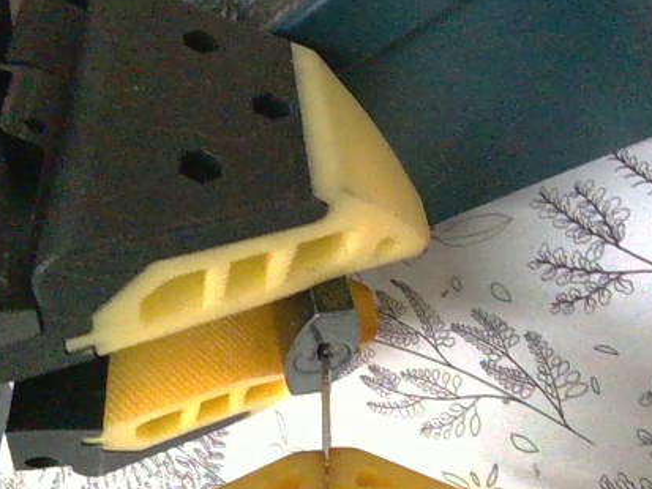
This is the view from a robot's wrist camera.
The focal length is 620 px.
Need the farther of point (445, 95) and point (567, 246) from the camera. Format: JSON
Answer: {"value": "point (567, 246)"}
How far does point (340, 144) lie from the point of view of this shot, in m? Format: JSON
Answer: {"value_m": 0.094}
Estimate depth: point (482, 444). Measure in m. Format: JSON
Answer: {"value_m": 0.142}
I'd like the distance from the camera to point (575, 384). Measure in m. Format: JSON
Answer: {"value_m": 0.135}
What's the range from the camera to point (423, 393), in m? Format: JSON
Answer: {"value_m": 0.157}
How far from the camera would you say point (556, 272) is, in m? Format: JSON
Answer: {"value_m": 0.148}
